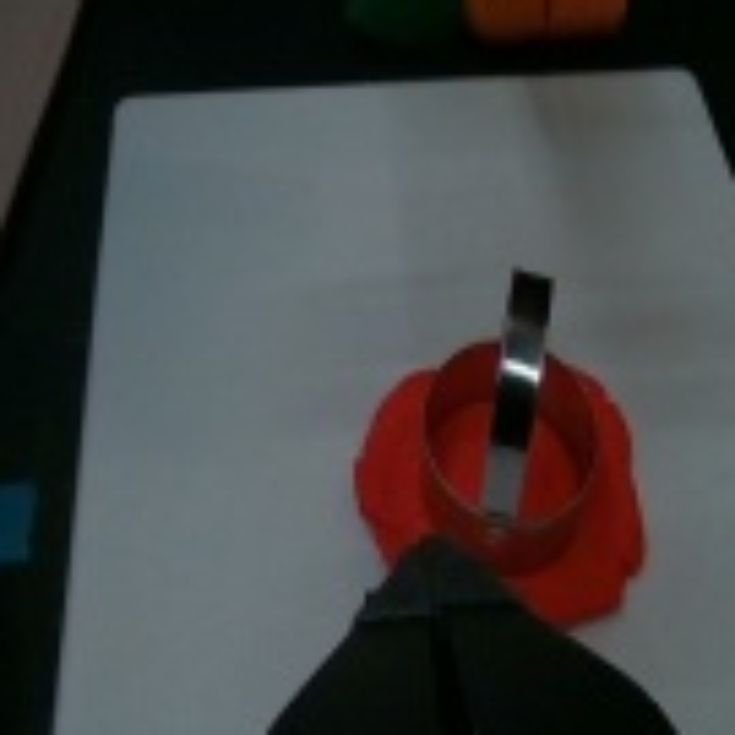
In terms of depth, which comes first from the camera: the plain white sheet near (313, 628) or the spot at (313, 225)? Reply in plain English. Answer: The plain white sheet near (313, 628) and the spot at (313, 225) differ in depth, and the closer of them is the plain white sheet near (313, 628).
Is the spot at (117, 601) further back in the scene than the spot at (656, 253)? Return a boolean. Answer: False
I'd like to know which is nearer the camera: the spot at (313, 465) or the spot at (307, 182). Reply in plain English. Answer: Depth-wise, of the spot at (313, 465) and the spot at (307, 182), the nearer is the spot at (313, 465).
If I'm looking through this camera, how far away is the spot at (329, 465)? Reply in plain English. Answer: The camera is separated from the spot at (329, 465) by 29.9 cm.
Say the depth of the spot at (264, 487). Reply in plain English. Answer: The camera depth at the spot at (264, 487) is 29.5 cm.
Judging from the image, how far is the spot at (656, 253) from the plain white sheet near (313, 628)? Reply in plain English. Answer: The Euclidean distance from the spot at (656, 253) to the plain white sheet near (313, 628) measures 18.3 cm.
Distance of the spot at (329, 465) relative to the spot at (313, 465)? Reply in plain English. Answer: Straight-line distance, the spot at (313, 465) to the spot at (329, 465): 0.6 cm.
